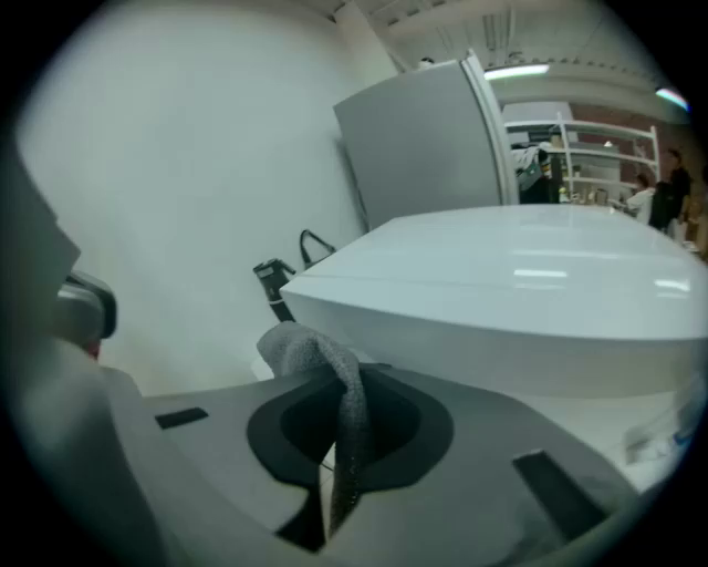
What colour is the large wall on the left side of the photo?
The wall is white.
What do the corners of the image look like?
The corners are black, because the fisheye view is roughly circular.
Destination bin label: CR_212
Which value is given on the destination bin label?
The destination bin label gives CR_212.
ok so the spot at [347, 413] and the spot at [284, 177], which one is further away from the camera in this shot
the spot at [284, 177]
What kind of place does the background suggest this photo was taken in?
It looks like an indoor workspace with shelving and people in the background.
